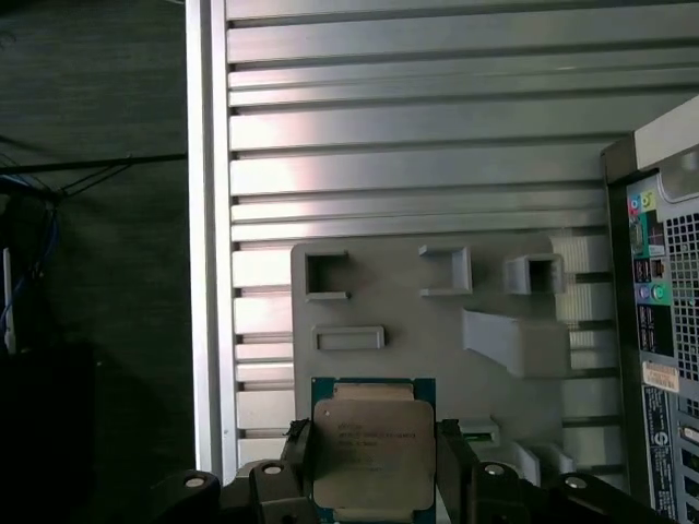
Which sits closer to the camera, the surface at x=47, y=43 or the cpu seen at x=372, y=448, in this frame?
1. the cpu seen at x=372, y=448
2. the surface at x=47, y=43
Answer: 1
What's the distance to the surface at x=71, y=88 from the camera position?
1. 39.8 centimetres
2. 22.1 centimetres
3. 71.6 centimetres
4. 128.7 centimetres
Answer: 4
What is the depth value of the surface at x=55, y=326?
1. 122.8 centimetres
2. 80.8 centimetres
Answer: 1
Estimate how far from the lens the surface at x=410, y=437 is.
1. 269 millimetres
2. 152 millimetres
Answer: 2
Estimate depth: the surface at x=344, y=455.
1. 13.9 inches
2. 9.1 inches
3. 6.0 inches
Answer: 3
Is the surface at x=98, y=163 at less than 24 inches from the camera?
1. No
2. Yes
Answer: 1
